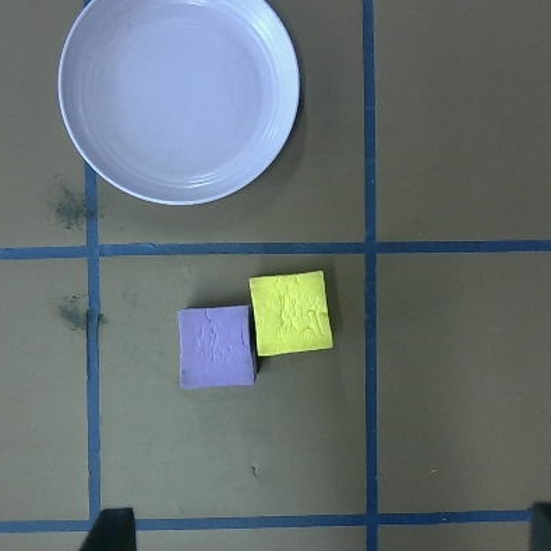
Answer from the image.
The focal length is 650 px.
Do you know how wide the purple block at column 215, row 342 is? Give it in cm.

5.6

